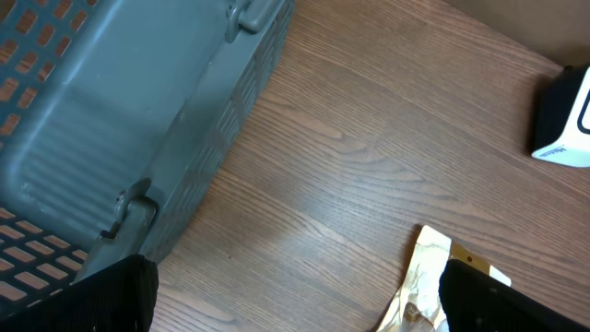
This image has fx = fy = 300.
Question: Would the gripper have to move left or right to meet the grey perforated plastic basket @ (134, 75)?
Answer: left

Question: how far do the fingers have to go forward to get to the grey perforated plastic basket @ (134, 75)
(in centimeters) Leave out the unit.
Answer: 34.3

